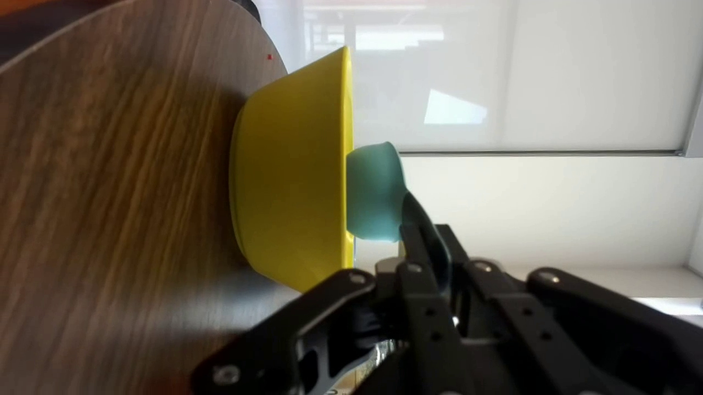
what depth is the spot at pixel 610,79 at In this image, the depth of the spot at pixel 610,79 is roughly 1.72 m.
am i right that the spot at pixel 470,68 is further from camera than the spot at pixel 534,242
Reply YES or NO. NO
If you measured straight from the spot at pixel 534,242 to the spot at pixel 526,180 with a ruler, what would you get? The direct distance between the spot at pixel 534,242 and the spot at pixel 526,180 works out to 0.34 m.
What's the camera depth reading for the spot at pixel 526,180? The spot at pixel 526,180 appears at a camera distance of 1.89 m.
